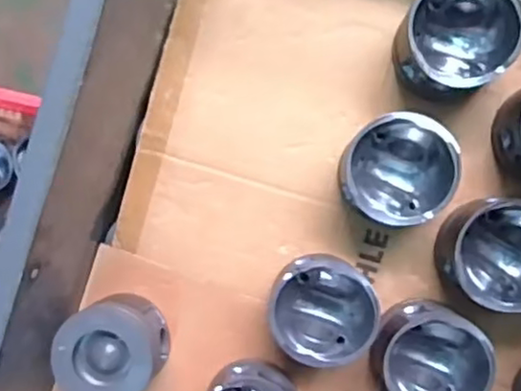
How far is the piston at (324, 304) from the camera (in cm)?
55.3
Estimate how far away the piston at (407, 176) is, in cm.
53.7
